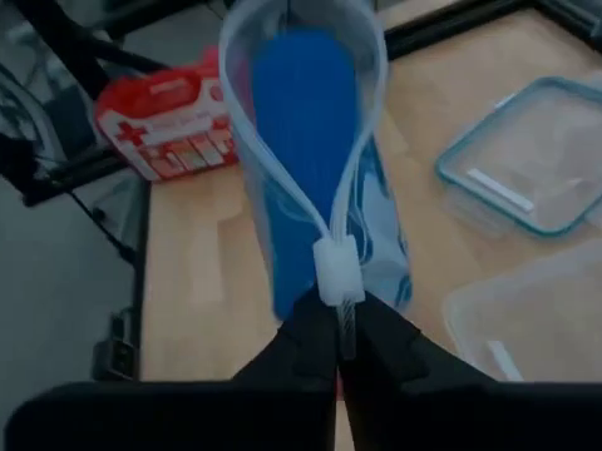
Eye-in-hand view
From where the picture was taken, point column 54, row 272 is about 182.0 centimetres away.
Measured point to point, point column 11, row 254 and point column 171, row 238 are 186.3 centimetres apart.
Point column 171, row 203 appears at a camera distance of 67.2 centimetres.
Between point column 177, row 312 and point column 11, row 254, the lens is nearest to point column 177, row 312.
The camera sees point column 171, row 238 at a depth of 61.8 centimetres.
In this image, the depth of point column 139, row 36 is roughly 107.6 centimetres.
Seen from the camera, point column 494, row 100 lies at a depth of 58.8 centimetres.
